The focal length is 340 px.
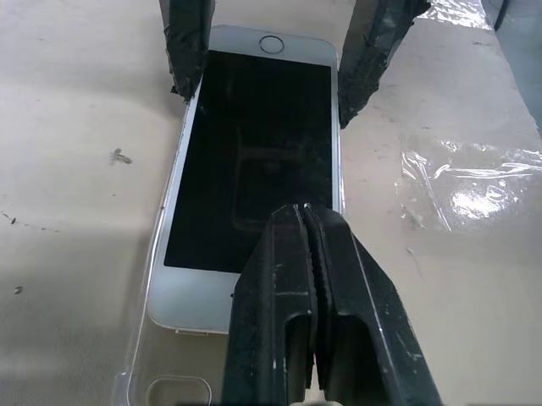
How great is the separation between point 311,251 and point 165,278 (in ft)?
0.139

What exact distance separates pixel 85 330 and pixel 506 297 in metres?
0.124

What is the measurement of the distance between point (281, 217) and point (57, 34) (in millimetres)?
140

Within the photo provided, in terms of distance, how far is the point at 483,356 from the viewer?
9.2 cm

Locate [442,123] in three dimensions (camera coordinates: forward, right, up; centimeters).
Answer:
(14.2, 7.4, 3.5)

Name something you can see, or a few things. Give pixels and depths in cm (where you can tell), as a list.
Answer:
- clear plastic phone case (145, 371)
- white smartphone (255, 161): 11.2 cm

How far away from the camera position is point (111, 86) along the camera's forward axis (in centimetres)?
13.5

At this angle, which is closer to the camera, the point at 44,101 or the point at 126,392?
the point at 126,392

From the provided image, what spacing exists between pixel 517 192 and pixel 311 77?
91 mm

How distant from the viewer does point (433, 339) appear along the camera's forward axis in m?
0.093

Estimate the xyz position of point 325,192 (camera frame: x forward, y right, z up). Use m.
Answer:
(0.111, 0.018, 0.004)

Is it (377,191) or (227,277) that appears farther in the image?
(377,191)

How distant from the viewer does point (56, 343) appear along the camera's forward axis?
0.286ft

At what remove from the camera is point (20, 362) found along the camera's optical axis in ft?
0.277

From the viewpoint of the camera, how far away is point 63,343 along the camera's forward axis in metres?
0.087

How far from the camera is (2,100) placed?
0.126m

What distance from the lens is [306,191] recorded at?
0.110 meters

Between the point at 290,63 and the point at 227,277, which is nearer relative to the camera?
the point at 227,277
